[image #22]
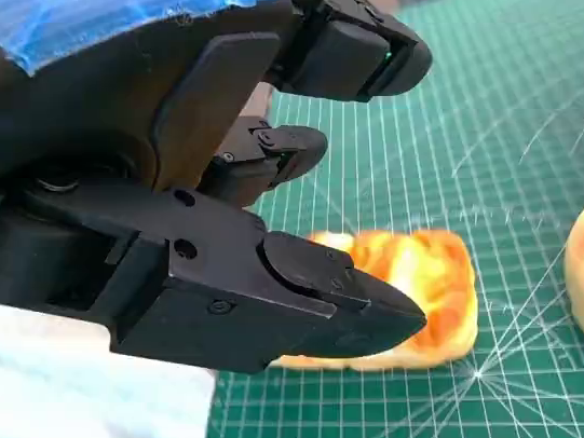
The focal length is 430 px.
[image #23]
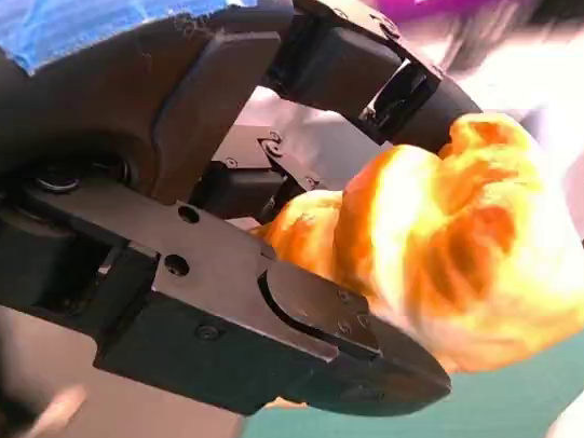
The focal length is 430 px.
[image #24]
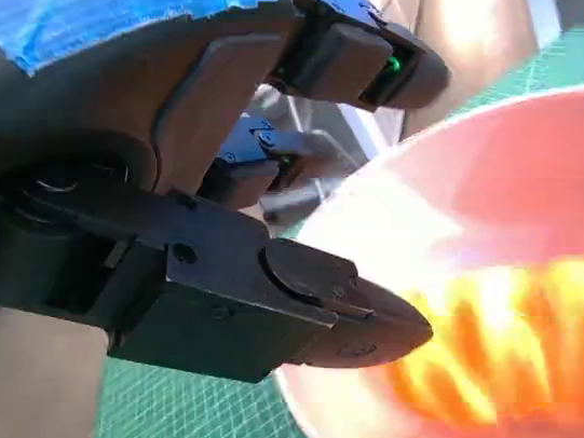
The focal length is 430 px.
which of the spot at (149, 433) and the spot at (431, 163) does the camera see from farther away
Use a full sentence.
Of the spot at (149, 433) and the spot at (431, 163), the one farther from the camera is the spot at (149, 433).
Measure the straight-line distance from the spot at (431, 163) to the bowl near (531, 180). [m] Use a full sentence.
A string stretched from the spot at (431, 163) to the bowl near (531, 180) would measure 0.053 m.
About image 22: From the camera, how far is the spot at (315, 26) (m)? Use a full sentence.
Relative to the camera, the spot at (315, 26) sits at a depth of 0.098 m.
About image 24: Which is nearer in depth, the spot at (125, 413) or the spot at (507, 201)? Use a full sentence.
Of the two, the spot at (125, 413) and the spot at (507, 201), the one nearest the camera is the spot at (507, 201).
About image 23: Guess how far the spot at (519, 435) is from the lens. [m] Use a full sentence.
The z-distance from the camera to the spot at (519, 435) is 0.328 m.
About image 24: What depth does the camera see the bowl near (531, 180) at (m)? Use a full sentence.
The bowl near (531, 180) appears at a camera distance of 0.235 m.
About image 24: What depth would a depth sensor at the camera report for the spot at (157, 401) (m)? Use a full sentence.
The distance from the camera to the spot at (157, 401) is 0.351 m.
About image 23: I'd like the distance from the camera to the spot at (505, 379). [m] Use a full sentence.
The camera is separated from the spot at (505, 379) by 0.377 m.
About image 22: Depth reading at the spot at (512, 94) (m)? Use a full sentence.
The camera is separated from the spot at (512, 94) by 0.278 m.
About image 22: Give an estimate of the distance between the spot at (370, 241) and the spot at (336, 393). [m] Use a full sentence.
In the real scene, the spot at (370, 241) and the spot at (336, 393) are separated by 0.074 m, point to point.
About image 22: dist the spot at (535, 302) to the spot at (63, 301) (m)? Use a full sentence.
The distance of the spot at (535, 302) from the spot at (63, 301) is about 0.192 m.
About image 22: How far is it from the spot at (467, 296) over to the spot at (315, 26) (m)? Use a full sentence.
Going straight from the spot at (467, 296) to the spot at (315, 26) covers 0.122 m.
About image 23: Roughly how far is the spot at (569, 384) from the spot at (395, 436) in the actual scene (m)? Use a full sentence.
In the real scene, the spot at (569, 384) and the spot at (395, 436) are separated by 0.150 m, point to point.
